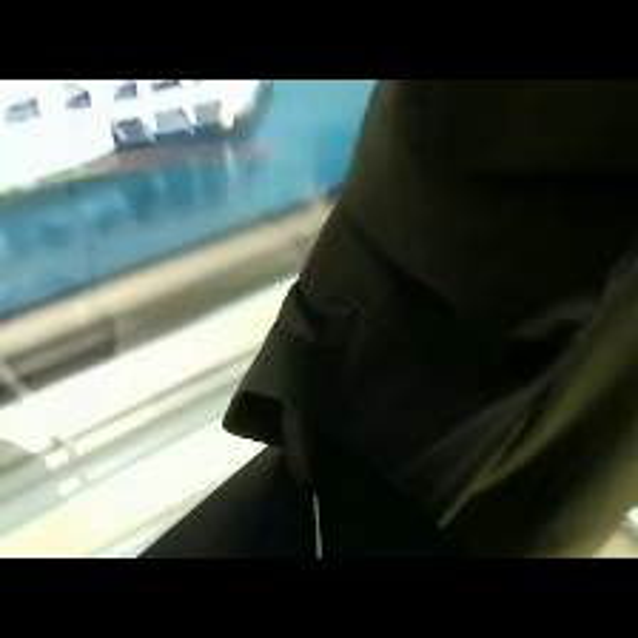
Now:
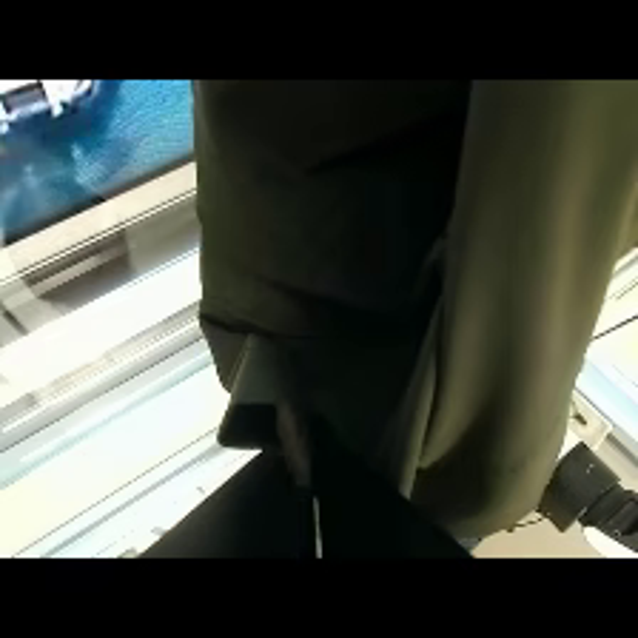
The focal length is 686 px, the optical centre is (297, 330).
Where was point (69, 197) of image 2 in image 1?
[155, 247]
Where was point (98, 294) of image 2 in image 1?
[163, 335]
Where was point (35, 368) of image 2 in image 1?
[101, 398]
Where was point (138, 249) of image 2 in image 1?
[201, 297]
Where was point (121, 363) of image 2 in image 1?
[171, 401]
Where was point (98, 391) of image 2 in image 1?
[148, 427]
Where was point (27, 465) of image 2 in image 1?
[77, 493]
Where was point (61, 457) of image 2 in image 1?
[107, 489]
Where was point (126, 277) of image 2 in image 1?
[188, 322]
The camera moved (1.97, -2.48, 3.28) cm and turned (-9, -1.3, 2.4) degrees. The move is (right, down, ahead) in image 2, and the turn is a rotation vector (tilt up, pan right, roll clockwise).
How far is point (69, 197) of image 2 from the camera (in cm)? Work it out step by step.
In image 1: (155, 247)
Lens distortion: small
Without the rotation = (155, 247) rotated by (9, 1.3, -2.4) degrees = (161, 141)
Shift in x = 161 - 69 = 92 px
Pixels from centre = 161 - 297 = -136 px
Depth = (focal length * move right - pixels from centre * move ahead) / shift = (686 * 1.97 - (-136) * 3.28) / 92 = (1351.42 - (-446.08)) / 92 = 1797.5 / 92 = 19.5 cm
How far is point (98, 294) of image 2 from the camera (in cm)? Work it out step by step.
In image 1: (163, 335)
Lens distortion: small
Without the rotation = (163, 335) rotated by (9, 1.3, -2.4) degrees = (176, 232)
Shift in x = 176 - 98 = 78 px
Pixels from centre = 176 - 297 = -121 px
Depth = (focal length * move right - pixels from centre * move ahead) / shift = (686 * 1.97 - (-121) * 3.28) / 78 = (1351.42 - (-396.88)) / 78 = 1748.3 / 78 = 22.4 cm
